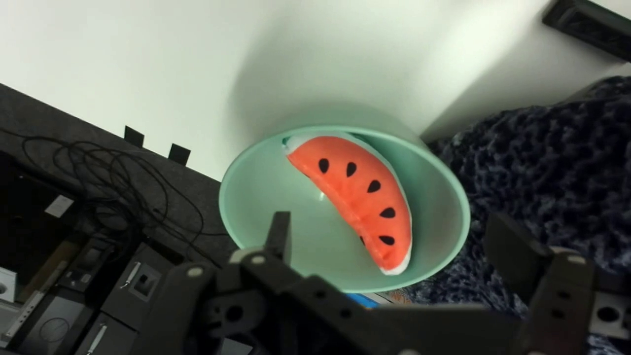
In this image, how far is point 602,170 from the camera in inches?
7.00

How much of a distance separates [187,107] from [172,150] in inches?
2.17

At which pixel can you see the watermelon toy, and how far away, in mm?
[363, 190], 264 mm

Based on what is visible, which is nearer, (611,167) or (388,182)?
(611,167)

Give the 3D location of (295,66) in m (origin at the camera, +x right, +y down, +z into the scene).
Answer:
(-0.016, -0.082, 0.264)

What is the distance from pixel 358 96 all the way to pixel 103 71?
0.20 metres

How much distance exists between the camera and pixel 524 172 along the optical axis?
0.677 ft

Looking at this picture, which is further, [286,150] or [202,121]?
[202,121]

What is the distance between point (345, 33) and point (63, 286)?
1.67 meters

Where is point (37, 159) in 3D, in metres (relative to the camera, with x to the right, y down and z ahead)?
(-1.115, -0.079, 1.445)

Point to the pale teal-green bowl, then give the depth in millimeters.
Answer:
[236,197], 254 millimeters

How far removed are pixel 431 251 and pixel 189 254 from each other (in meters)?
1.72

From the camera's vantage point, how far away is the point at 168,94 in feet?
0.97

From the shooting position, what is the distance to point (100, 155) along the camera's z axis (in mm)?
1392

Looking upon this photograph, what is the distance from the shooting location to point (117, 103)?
30.9cm

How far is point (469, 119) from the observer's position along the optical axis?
0.27 meters

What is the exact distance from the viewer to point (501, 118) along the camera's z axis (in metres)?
0.23

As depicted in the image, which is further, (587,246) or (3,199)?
(3,199)

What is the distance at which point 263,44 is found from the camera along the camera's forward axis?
256 millimetres
